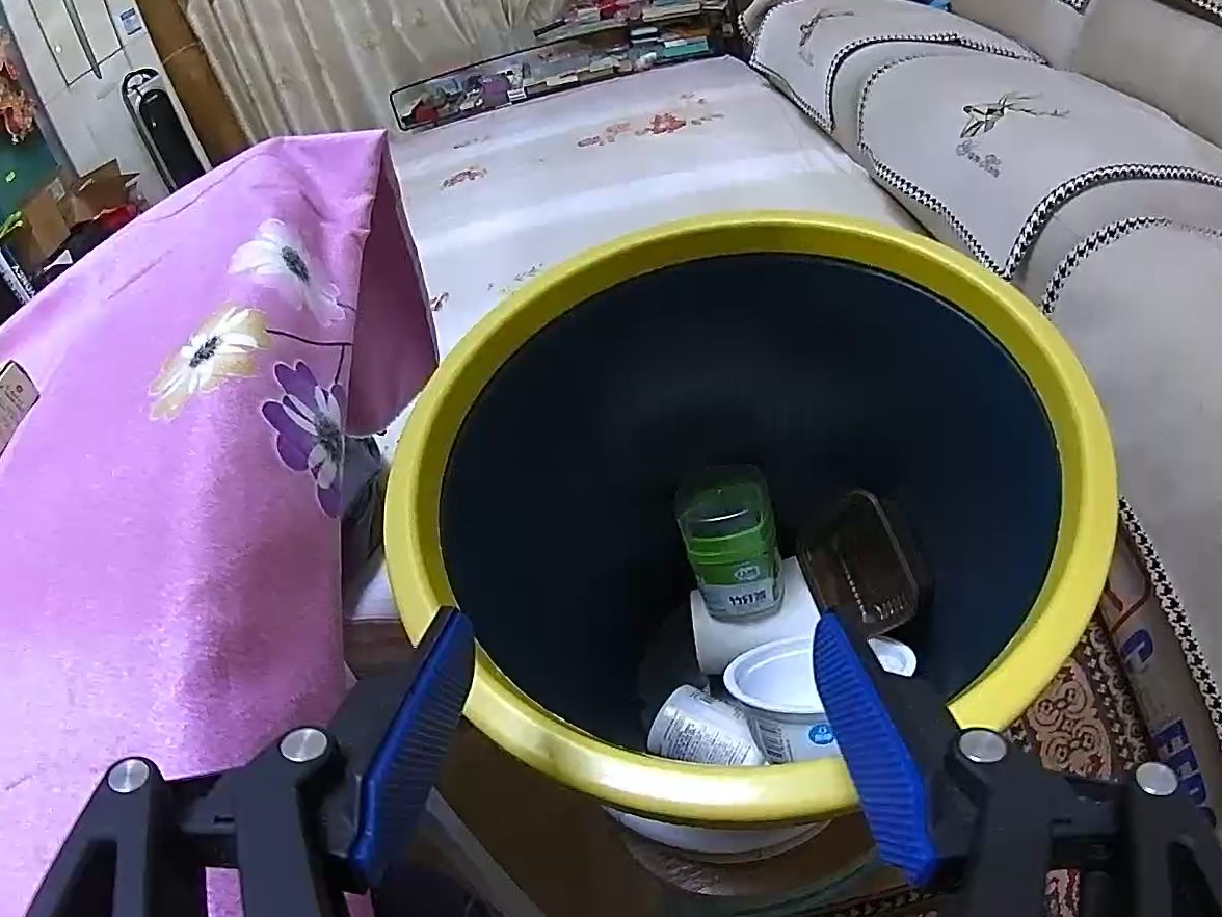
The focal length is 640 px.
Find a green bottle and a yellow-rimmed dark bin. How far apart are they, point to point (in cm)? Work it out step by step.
Green bottle: pixel (731, 544), depth ≈ 32.1 cm
Yellow-rimmed dark bin: pixel (1089, 445), depth ≈ 15.4 cm
Offset across the image ≈ 9.8 cm
Depth offset = 32.1 − 15.4 = 16.7 cm
Straight-line distance = √(offset across the image² + depth offset²) = √(9.8² + 16.7²) = 19.4 cm
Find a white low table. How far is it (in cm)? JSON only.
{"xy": [595, 154], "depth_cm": 150.3}
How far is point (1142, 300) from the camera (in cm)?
49.9
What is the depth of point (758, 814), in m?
0.118
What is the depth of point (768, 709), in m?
0.259
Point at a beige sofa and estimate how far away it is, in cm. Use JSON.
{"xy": [1115, 123], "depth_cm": 67.4}
